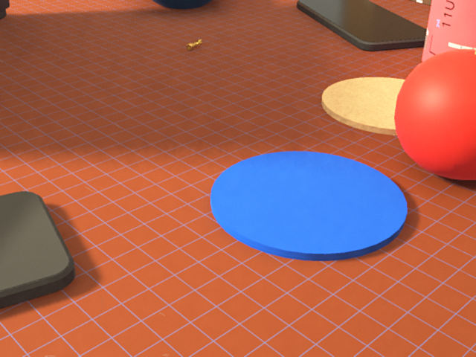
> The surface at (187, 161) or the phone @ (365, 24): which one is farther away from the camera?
The phone @ (365, 24).
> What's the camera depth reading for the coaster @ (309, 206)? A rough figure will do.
~0.30 meters.
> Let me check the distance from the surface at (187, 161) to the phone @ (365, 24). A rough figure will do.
~0.30 meters.
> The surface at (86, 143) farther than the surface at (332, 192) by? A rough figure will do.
~0.05 meters.
